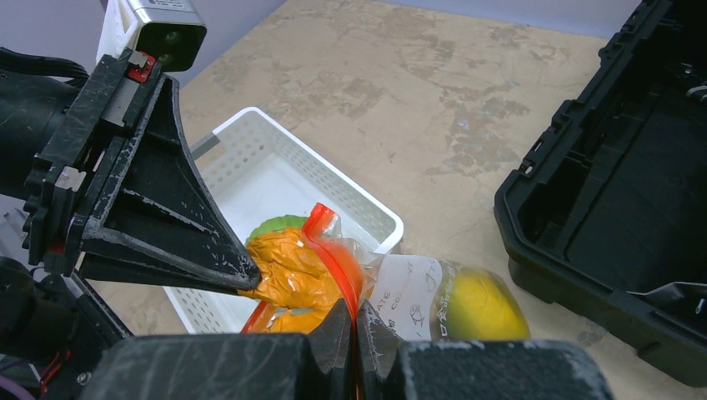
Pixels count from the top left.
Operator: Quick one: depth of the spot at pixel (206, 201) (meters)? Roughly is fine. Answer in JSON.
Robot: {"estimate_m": 0.19}
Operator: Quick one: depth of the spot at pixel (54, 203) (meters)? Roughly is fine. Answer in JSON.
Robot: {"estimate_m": 0.13}
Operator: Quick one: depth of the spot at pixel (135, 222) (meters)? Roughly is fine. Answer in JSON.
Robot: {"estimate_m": 0.16}
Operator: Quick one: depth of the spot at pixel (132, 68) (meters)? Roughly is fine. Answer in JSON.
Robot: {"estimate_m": 0.18}
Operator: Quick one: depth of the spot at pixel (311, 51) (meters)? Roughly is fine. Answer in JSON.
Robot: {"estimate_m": 0.68}
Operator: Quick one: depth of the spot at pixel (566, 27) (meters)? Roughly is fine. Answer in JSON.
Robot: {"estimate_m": 0.56}
